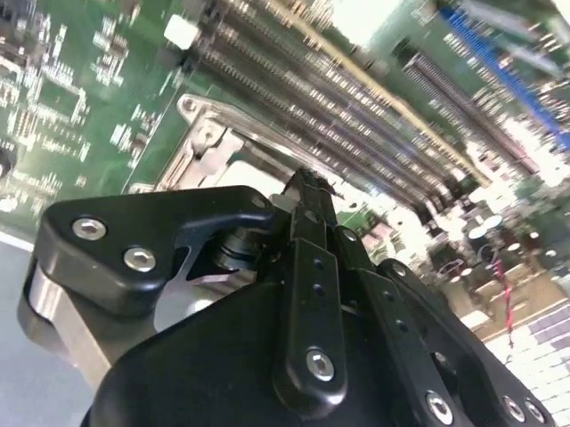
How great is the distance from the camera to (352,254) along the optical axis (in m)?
0.113

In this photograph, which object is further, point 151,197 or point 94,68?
point 94,68

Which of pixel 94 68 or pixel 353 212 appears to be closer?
pixel 94 68

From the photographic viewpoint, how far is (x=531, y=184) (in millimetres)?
181

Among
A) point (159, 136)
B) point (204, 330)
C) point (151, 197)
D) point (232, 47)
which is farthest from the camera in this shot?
point (159, 136)

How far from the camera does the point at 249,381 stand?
6.1 centimetres

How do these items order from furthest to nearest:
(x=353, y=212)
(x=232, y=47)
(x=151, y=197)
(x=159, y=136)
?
(x=353, y=212) > (x=159, y=136) > (x=232, y=47) > (x=151, y=197)

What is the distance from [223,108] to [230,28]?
0.105 ft

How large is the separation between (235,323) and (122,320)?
0.072ft

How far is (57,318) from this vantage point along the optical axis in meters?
0.071

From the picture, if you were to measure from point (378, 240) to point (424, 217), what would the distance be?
29 mm

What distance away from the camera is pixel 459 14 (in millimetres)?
120

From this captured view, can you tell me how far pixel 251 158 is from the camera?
15.9 cm

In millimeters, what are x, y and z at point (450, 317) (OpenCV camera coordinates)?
(49, 31, 102)

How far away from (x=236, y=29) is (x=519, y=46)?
0.090 metres

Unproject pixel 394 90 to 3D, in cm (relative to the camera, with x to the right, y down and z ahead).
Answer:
(4.6, -5.1, 14.6)

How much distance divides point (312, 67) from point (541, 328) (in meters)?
0.185

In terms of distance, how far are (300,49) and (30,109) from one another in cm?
11.6

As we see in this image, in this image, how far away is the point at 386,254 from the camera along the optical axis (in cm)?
20.9

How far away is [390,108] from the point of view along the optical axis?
0.149 m

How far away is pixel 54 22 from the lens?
0.127 meters

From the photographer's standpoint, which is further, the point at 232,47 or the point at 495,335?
the point at 495,335

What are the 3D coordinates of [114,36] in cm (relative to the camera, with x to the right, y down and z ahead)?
(-6.3, -6.5, 13.1)
